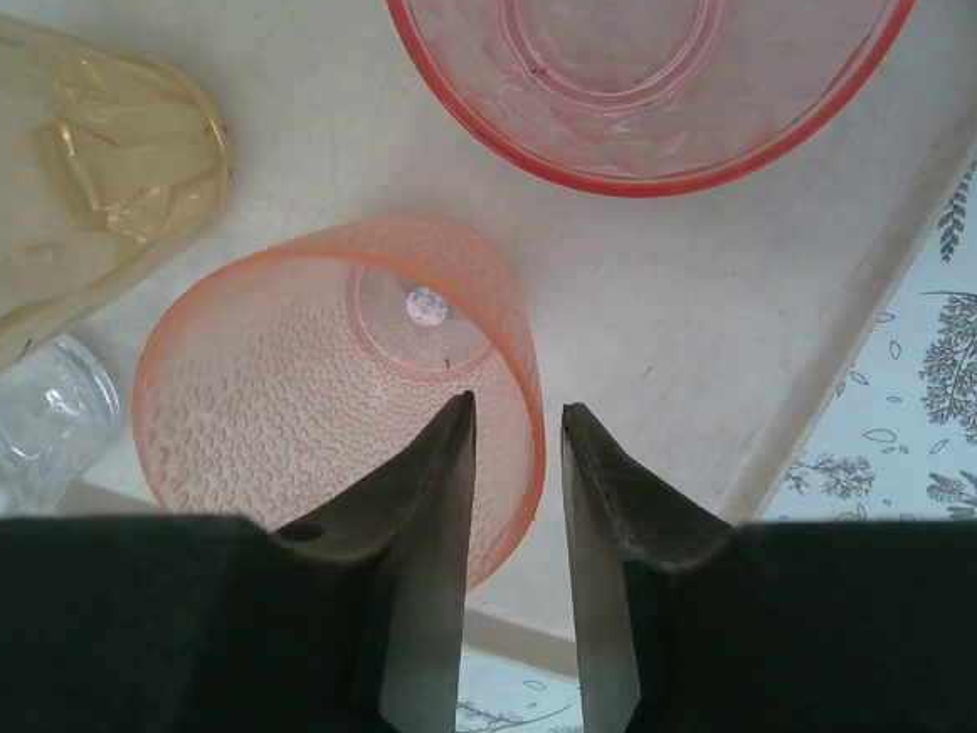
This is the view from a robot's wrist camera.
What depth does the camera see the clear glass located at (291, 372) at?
Approximately 6.7 in
